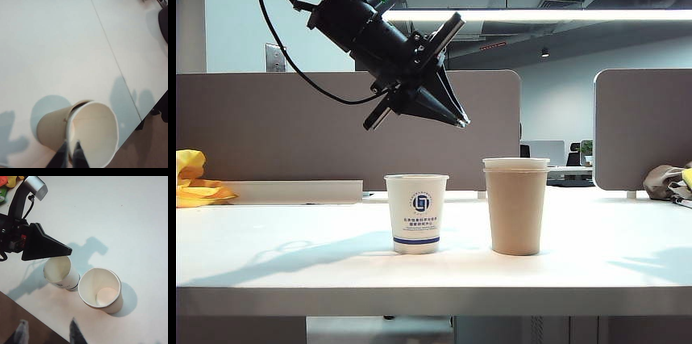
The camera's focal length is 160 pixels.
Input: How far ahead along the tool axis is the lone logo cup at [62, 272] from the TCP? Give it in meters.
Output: 0.278 m
